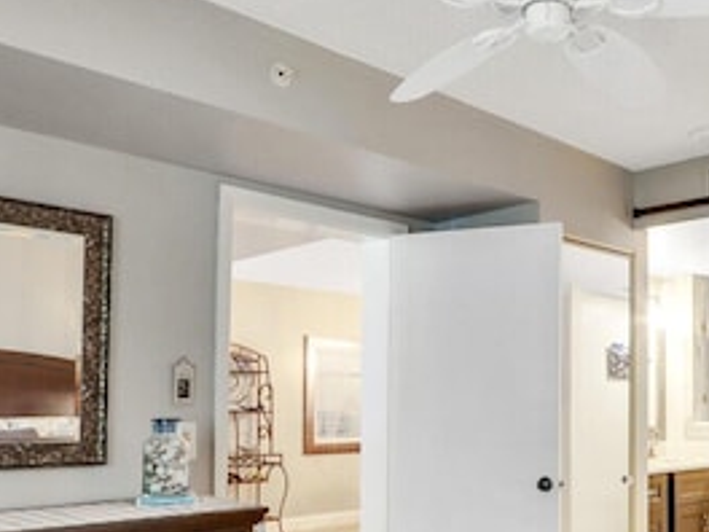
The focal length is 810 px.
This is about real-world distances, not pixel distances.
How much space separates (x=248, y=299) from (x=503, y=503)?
486cm

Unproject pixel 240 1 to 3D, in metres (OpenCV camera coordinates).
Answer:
(-0.31, -0.77, 2.69)

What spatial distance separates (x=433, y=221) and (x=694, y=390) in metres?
2.92

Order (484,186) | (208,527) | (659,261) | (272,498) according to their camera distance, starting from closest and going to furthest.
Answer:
(208,527), (484,186), (659,261), (272,498)

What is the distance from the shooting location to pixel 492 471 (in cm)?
343

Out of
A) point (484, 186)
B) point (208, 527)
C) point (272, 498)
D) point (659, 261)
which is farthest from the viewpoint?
point (272, 498)

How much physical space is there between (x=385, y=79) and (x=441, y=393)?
1.40 m

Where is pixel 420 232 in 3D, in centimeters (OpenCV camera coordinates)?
(35, -16, 412)

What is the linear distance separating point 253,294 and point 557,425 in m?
5.00

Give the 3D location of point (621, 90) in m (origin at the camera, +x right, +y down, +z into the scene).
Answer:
(0.72, -0.47, 2.15)

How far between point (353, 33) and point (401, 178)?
2.36 ft

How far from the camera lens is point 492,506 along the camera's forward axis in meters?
3.40

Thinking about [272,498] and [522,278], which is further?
[272,498]

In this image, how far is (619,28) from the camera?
2512mm

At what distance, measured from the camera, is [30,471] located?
2895mm

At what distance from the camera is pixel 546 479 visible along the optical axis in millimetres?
3223

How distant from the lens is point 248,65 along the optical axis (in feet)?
9.17

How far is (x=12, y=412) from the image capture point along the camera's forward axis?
114 inches

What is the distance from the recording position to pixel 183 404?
321 centimetres

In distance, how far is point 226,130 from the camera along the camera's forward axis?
2.92 metres

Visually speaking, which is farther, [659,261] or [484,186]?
[659,261]

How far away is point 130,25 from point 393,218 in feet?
5.76

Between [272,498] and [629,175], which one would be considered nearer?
[629,175]
